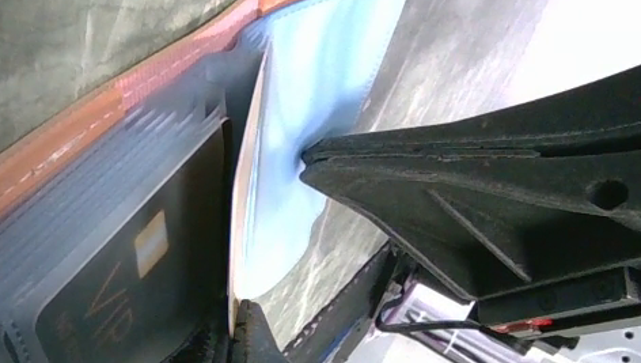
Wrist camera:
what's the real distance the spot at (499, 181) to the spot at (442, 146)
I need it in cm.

1.9 cm.

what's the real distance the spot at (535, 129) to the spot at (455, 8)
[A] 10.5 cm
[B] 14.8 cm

[B] 14.8 cm

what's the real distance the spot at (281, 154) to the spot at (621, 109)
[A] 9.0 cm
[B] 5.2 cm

[A] 9.0 cm

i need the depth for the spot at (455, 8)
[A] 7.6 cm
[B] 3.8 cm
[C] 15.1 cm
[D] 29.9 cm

[D] 29.9 cm

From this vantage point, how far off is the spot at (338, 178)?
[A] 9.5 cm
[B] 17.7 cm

[B] 17.7 cm

